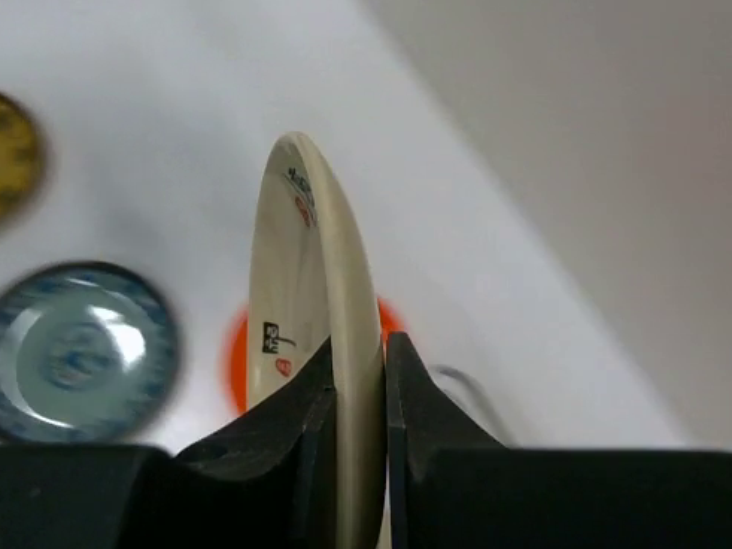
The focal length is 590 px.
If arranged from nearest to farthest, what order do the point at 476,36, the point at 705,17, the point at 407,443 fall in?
the point at 407,443 < the point at 705,17 < the point at 476,36

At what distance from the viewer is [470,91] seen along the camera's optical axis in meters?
0.595

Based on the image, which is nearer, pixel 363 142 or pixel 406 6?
pixel 363 142

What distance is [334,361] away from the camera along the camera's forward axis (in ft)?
0.372

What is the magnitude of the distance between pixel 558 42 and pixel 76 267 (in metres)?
0.427

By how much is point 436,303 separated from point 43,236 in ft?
1.071

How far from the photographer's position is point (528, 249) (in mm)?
547

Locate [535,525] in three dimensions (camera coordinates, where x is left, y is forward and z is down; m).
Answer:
(-0.009, 0.032, 0.014)

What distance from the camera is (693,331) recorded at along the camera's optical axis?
470 millimetres

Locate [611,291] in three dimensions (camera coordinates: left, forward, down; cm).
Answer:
(-23.1, 53.8, 1.6)

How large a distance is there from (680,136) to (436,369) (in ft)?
0.842

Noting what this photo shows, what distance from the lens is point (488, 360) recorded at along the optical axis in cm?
49.7

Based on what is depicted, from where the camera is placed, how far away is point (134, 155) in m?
0.520

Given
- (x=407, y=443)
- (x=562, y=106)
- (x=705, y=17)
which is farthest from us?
(x=562, y=106)

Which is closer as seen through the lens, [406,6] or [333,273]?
[333,273]

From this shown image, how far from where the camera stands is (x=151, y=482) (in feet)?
0.121

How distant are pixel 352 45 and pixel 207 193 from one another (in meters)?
0.229

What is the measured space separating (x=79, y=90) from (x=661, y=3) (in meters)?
0.484

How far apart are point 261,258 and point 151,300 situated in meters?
0.272

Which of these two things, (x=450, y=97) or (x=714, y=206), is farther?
(x=450, y=97)

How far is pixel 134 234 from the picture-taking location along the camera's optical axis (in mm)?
492

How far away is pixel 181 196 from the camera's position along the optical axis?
511mm

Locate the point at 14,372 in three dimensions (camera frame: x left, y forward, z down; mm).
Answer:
(255, 433, 71)
